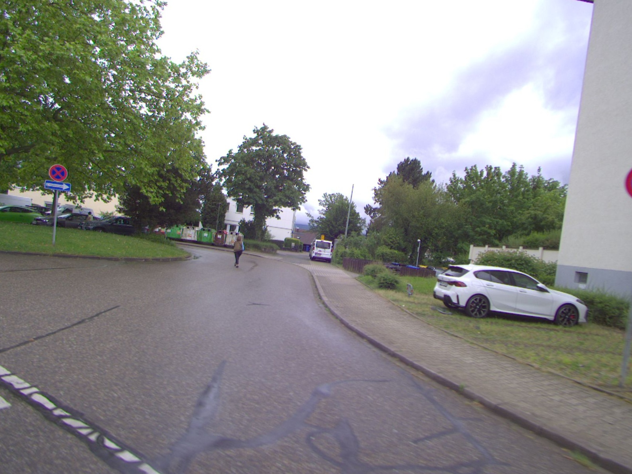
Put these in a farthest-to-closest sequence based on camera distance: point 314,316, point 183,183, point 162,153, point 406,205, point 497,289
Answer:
point 406,205, point 183,183, point 162,153, point 497,289, point 314,316

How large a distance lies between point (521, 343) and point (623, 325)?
5448mm

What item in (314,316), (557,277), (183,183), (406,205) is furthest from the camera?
(406,205)

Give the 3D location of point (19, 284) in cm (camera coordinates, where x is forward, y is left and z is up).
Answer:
(819, 618, -96)

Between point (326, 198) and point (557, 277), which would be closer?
point (557, 277)

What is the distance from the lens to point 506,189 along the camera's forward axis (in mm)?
44967

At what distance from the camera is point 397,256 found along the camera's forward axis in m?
37.4

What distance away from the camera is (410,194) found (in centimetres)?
3951

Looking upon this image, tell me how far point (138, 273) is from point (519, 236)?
3479 centimetres

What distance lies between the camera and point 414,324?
29.2 feet

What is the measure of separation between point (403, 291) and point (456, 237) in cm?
2882

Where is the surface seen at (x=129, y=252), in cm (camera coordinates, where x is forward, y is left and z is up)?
(1713, 814, -65)

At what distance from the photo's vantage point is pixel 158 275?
12.6 meters

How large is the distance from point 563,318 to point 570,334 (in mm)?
1120

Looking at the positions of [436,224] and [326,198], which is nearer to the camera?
[436,224]

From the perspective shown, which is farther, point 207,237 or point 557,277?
point 207,237

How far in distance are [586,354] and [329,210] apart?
2625 inches

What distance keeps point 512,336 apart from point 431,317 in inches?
84.6

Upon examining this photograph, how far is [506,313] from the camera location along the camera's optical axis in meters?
10.8

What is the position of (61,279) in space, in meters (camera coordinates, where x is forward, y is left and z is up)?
(9.52, 6.18, -0.99)

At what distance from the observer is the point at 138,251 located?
17654 mm

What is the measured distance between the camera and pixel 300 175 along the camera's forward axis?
139 feet

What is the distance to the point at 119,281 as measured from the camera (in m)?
10.4
